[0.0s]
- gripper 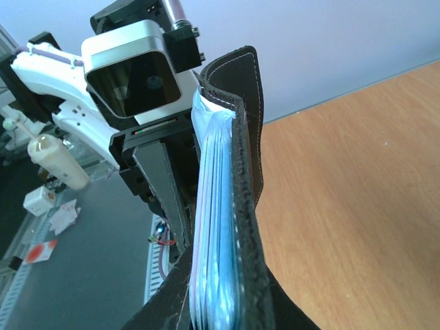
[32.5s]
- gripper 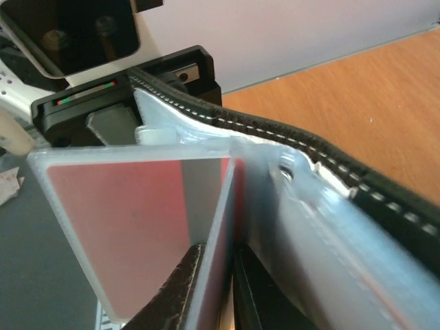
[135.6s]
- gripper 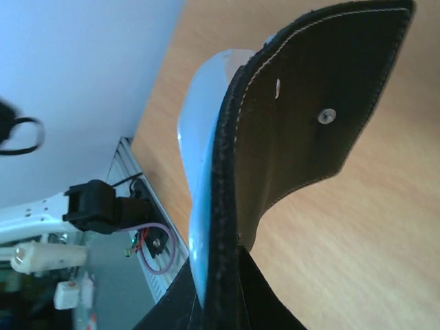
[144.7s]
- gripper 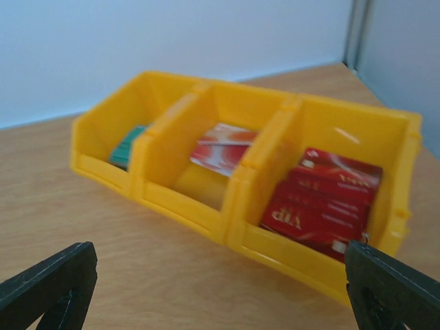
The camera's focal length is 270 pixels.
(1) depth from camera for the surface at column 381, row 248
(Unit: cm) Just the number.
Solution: 19.4
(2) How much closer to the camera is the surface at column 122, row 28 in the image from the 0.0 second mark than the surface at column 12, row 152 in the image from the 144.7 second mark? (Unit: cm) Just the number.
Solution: 32.5
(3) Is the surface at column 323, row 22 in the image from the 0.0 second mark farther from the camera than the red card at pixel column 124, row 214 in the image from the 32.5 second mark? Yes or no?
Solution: yes
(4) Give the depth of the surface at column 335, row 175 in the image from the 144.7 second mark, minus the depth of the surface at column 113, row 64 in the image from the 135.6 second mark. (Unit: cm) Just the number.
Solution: -39.8
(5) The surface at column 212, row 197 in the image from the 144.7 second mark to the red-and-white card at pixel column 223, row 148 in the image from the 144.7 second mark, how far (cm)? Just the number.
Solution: 6.5
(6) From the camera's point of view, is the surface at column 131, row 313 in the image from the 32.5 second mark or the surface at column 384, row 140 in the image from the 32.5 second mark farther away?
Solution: surface at column 384, row 140 in the image from the 32.5 second mark
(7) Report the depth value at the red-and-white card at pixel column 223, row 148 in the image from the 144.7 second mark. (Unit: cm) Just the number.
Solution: 33.5
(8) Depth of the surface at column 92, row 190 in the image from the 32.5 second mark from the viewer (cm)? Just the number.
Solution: 8.4
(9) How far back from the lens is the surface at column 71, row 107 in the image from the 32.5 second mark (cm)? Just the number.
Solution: 13.0
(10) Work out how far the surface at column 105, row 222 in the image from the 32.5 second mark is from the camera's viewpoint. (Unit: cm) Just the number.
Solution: 9.1
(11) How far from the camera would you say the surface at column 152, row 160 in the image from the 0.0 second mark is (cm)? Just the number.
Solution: 16.3
